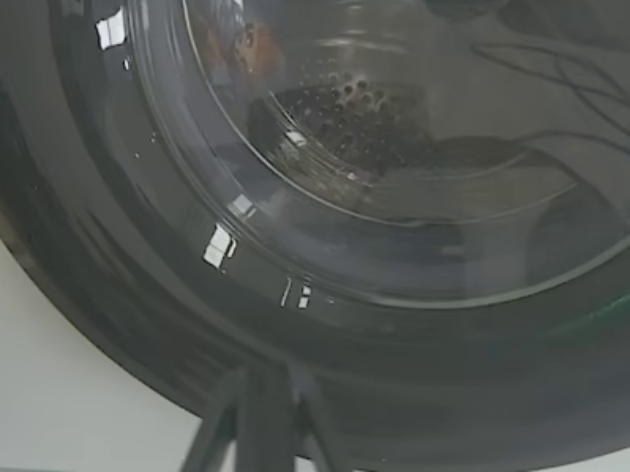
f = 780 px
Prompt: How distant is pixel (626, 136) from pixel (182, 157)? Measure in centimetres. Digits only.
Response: 21.8

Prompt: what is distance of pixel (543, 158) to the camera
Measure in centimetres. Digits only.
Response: 38.1

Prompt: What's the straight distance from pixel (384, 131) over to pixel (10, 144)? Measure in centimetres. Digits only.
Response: 18.6

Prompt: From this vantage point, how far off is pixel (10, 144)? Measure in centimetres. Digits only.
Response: 36.9

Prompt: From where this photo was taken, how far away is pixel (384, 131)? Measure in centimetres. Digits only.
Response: 39.8

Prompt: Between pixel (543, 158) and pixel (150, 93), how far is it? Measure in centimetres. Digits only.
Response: 19.8

